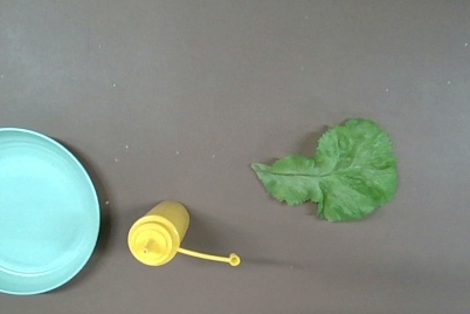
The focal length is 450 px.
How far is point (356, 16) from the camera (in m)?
0.511
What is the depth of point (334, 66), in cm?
52.1
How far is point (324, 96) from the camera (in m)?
0.527
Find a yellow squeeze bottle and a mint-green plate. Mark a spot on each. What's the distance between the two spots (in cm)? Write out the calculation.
Yellow squeeze bottle: at (157, 233), depth ≈ 40.6 cm
Mint-green plate: at (14, 198), depth ≈ 54.5 cm
Difference across the image ≈ 20.1 cm
Depth difference = 54.5 - 40.6 = 13.9 cm
Total distance = sqrt(difference across the image^2 + depth difference^2) = sqrt(20.1^2 + 13.9^2) = 24.4 cm
